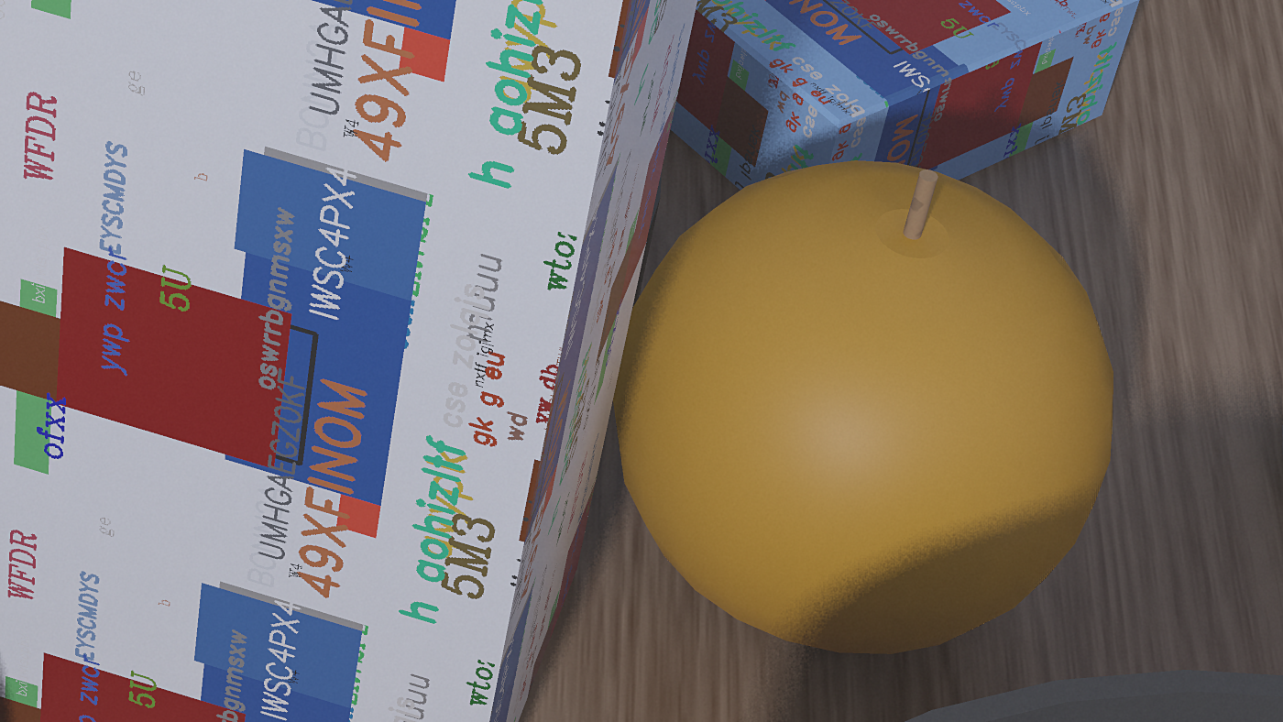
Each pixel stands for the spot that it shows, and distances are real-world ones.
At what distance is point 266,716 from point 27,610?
1.31 inches

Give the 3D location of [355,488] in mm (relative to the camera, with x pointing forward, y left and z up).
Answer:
(378, 34, -15)

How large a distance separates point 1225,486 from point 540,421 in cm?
17.1

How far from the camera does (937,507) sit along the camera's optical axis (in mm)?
419

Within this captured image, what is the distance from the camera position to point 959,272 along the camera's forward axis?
1.398 feet

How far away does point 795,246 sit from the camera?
42.7 centimetres

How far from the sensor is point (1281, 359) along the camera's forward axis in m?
0.524

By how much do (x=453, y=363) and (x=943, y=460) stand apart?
0.275 ft

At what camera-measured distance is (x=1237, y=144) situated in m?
0.566

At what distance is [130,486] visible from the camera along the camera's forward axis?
38.8 centimetres

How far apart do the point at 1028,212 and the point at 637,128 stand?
18.7 cm

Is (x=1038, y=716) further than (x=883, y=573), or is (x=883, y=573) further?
(x=883, y=573)

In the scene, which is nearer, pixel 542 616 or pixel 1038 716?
pixel 1038 716

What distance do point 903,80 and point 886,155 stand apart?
13mm

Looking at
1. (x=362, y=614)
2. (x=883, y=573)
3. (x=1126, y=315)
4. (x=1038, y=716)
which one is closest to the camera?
(x=1038, y=716)

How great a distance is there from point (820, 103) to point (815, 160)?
10mm

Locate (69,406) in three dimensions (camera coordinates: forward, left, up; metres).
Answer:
(0.381, 0.068, -0.005)

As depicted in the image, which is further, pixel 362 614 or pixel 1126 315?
pixel 1126 315

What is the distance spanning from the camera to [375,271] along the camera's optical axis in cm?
35.6

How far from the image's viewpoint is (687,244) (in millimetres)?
441

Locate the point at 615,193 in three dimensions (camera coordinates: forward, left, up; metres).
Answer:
(0.364, 0.003, 0.019)

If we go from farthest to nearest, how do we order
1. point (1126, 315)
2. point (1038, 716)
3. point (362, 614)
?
point (1126, 315) → point (362, 614) → point (1038, 716)

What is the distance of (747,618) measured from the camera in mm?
442
